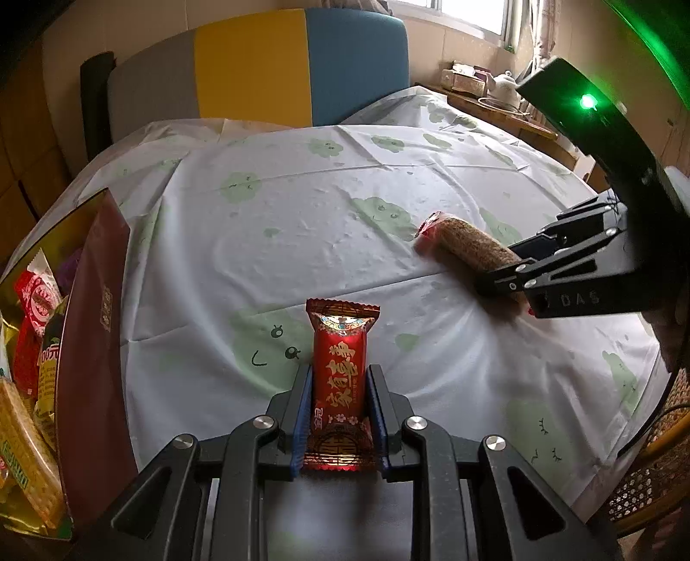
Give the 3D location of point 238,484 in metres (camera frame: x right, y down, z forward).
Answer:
(-0.023, 0.042, 0.048)

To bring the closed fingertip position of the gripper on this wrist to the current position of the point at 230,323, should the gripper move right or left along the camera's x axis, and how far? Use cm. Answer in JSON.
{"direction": "left", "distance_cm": 6.2}

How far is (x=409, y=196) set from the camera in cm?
23.7

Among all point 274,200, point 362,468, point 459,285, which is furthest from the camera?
point 274,200

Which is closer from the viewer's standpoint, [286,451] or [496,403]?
[286,451]

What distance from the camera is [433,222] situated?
18.6 centimetres

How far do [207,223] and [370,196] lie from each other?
148 millimetres

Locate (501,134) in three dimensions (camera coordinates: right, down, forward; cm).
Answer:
(42.3, -43.7, 49.4)

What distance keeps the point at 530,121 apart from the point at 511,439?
48.22 inches

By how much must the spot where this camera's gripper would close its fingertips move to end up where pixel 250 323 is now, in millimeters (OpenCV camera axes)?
(-50, -23, 14)

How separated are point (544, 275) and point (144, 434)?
0.218m

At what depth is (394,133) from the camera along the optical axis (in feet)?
1.161

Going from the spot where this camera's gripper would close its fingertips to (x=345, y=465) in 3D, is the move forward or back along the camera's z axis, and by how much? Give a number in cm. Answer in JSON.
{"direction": "back", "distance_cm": 3.6}

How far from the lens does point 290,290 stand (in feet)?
0.525

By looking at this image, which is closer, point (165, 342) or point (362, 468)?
point (362, 468)

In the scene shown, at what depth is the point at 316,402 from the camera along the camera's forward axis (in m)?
0.102

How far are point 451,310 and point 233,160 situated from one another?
0.297 metres

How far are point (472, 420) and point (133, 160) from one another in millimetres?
645

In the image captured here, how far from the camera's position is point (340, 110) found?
73.3 cm

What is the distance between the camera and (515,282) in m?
0.133

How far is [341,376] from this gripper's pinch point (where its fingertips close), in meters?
0.024

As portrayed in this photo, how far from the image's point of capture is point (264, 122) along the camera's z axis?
709 mm

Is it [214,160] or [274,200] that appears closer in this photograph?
[274,200]

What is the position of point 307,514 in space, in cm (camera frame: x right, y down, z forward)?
(-1.4, 9.1, 8.6)

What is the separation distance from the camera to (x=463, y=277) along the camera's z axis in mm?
174

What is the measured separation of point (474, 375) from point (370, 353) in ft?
0.198

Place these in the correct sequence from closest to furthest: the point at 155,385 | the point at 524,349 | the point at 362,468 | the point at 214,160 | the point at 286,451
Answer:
the point at 286,451
the point at 362,468
the point at 155,385
the point at 524,349
the point at 214,160
